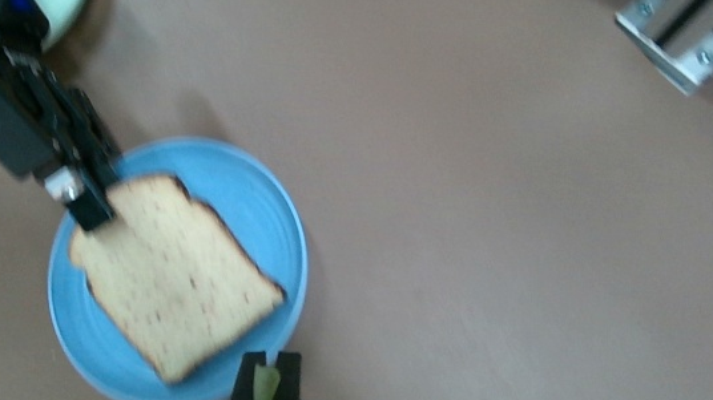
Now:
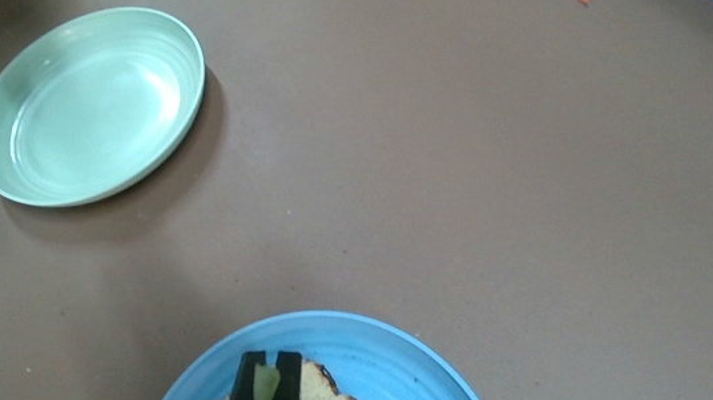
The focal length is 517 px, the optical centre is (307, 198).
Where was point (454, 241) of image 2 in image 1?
[287, 84]
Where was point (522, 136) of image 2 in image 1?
[346, 0]
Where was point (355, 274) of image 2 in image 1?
[214, 112]
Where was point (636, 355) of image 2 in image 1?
[403, 158]
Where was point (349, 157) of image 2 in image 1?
[213, 22]
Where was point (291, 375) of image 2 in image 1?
on the gripper
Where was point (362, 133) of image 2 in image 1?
[224, 1]
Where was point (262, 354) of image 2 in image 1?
on the gripper
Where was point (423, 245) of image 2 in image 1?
[265, 88]
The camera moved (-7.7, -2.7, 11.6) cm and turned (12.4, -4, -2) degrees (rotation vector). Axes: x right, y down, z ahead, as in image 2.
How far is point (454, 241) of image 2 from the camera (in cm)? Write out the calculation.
Match in image 1: (287, 84)
Lens distortion: small
With the camera's turn undone = (287, 84) rotated by (-12.4, 4, 2) degrees = (325, 198)
Disparity in x = 325 - 454 = -129 px
Pixels from centre = 325 - 307 = 18 px
Depth = (focal length × move right - pixels from centre × move ahead) / disparity = (517 × (-7.7) - 18 × 11.6) / (-129) = (-3980.9 - 208.8) / (-129) = -4189.7 / (-129) = 32.5 cm
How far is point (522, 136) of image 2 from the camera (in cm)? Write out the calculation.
Match in image 1: (346, 0)
Lens distortion: small
With the camera's turn undone = (346, 0) rotated by (-12.4, 4, 2) degrees = (384, 121)
Disparity in x = 384 - 522 = -138 px
Pixels from centre = 384 - 307 = 77 px
Depth = (focal length × move right - pixels from centre × move ahead) / disparity = (517 × (-7.7) - 77 × 11.6) / (-138) = (-3980.9 - 893.2) / (-138) = -4874.1 / (-138) = 35.3 cm
